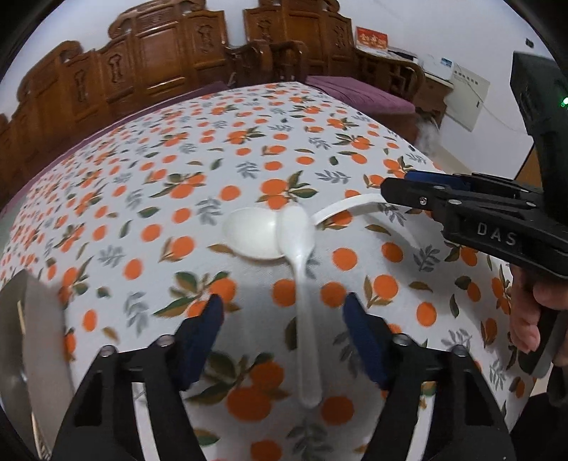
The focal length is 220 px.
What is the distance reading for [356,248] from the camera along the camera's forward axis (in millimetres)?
174

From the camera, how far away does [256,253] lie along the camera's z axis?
0.512ft

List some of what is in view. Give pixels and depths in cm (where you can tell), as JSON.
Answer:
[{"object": "larger ladle-like spoon", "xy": [254, 232], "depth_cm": 16.5}, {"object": "smaller spoon", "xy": [301, 283], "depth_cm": 15.2}, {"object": "metal utensil holder", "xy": [31, 340]}]

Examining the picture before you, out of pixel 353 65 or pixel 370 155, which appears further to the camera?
pixel 353 65

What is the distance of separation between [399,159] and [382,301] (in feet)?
0.714

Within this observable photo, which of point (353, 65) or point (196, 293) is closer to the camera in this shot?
point (196, 293)

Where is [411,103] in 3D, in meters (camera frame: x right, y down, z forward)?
(0.612, -0.660, 0.758)

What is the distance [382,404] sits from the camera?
0.102 meters

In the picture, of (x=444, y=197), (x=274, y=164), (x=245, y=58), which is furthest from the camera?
(x=245, y=58)

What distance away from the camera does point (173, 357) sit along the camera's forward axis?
0.066 meters

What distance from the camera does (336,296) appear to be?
14.9cm

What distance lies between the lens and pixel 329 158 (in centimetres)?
25.1

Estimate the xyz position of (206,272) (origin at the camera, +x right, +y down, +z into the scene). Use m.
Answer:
(-0.059, 0.024, 0.159)

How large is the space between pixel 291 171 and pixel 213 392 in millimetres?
218

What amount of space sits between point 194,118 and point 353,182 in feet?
1.042

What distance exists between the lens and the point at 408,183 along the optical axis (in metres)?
0.125

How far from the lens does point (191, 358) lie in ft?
0.226

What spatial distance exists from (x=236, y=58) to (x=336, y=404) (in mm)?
1057
